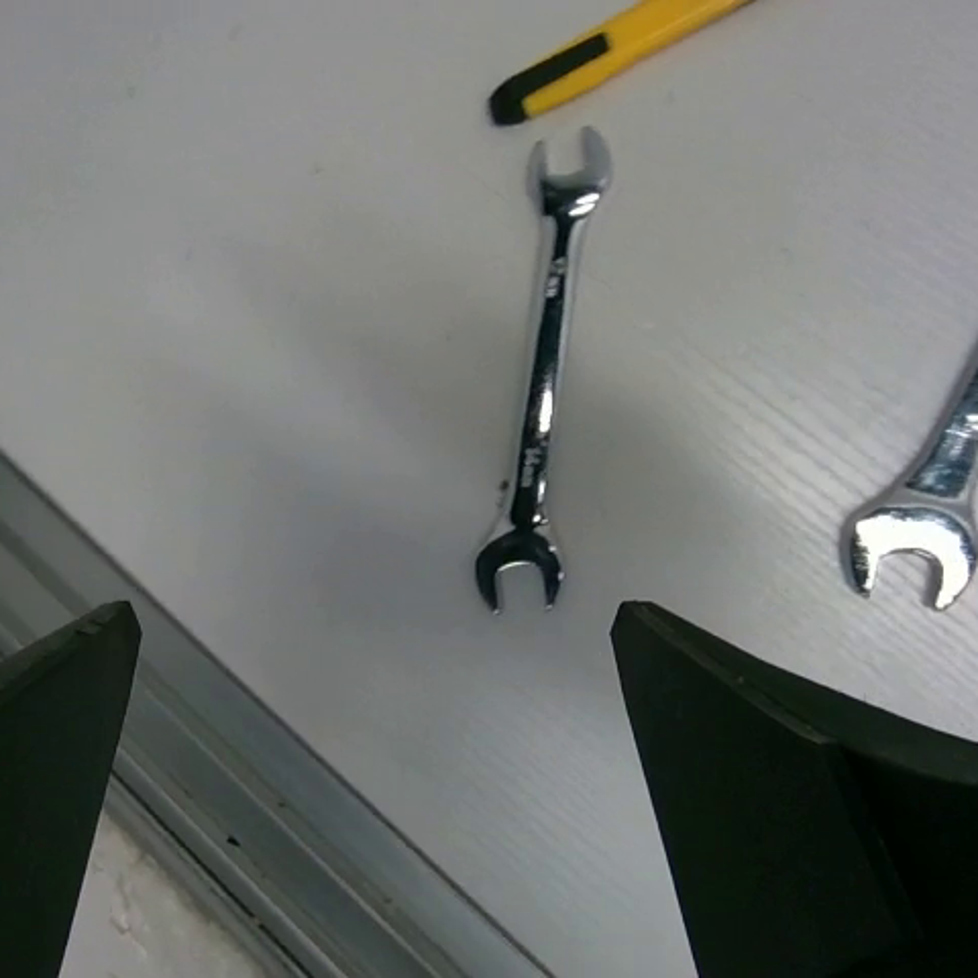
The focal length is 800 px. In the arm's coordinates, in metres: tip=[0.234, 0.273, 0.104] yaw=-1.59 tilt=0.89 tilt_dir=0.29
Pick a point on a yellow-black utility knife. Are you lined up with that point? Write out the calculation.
Yellow-black utility knife: pixel (618, 53)
Spot straight below the gripper: (504, 564)
Gap right in the image: about 0.037 m
Gap up in the image: about 0.154 m
Image right, in the arm's axes = (cos(yaw), sin(yaw)) = (cos(-1.59), sin(-1.59)) = (-0.019, -1.000)
Image up, in the arm's axes = (-sin(yaw), cos(yaw)) = (1.000, -0.019)
Move = gap right * image right + gap up * image up = 0.037 * (-0.019, -1.000) + 0.154 * (1.000, -0.019) = (0.153, -0.040) m
Goal = tip + move = (0.234, 0.273) + (0.153, -0.040) = (0.387, 0.233) m
Length of the move = sqrt(0.153^2 + (-0.040)^2) = 0.158 m
Lined up (within 0.02 m)? 0.158 >= 0.02, so no
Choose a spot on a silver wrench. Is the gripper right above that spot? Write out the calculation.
Silver wrench: pixel (545, 439)
Spot straight below the gripper: (504, 564)
Gap right in the image: about 0.012 m
Gap up in the image: about 0.040 m
Image right, in the arm's axes = (cos(yaw), sin(yaw)) = (cos(-1.59), sin(-1.59)) = (-0.019, -1.000)
Image up, in the arm's axes = (-sin(yaw), cos(yaw)) = (1.000, -0.019)
Move = gap right * image right + gap up * image up = 0.012 * (-0.019, -1.000) + 0.040 * (1.000, -0.019) = (0.040, -0.013) m
Goal = tip + move = (0.234, 0.273) + (0.040, -0.013) = (0.274, 0.260) m
Length of the move = sqrt(0.040^2 + (-0.013)^2) = 0.042 m
Lined up (within 0.02 m)? 0.042 >= 0.02, so no
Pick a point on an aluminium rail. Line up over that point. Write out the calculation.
Aluminium rail: pixel (27, 528)
Spot straight below the gripper: (504, 564)
Gap right in the image: about -0.207 m
Gap up in the image: about 0.010 m
Image right, in the arm's axes = (cos(yaw), sin(yaw)) = (cos(-1.59), sin(-1.59)) = (-0.019, -1.000)
Image up, in the arm's axes = (-sin(yaw), cos(yaw)) = (1.000, -0.019)
Move = gap right * image right + gap up * image up = -0.207 * (-0.019, -1.000) + 0.010 * (1.000, -0.019) = (0.014, 0.207) m
Goal = tip + move = (0.234, 0.273) + (0.014, 0.207) = (0.248, 0.480) m
Length of the move = sqrt(0.014^2 + 0.207^2) = 0.207 m
Lined up to begin with (within 0.02 m)? 0.207 >= 0.02, so no
